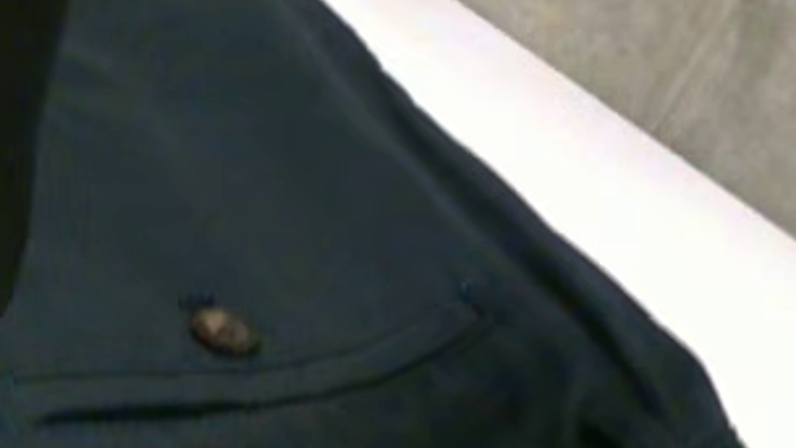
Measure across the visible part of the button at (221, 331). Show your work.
Actual size ≈ 1.6 cm
Endpoints: (192, 317), (258, 350)
Apparent size = √((258 − 192)² + (350 − 317)²) = 74 px
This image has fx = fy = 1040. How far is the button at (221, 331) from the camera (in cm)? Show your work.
Depth = focal length × actual size / apparent size = 1040 × 1.6 / 74 = 22.5 cm
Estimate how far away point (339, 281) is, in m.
0.261
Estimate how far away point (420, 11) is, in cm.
72.2
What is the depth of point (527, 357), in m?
0.252
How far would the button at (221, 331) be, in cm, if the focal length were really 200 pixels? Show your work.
Depth = focal length × actual size / apparent size = 200 × 1.6 / 74 = 4.3 cm
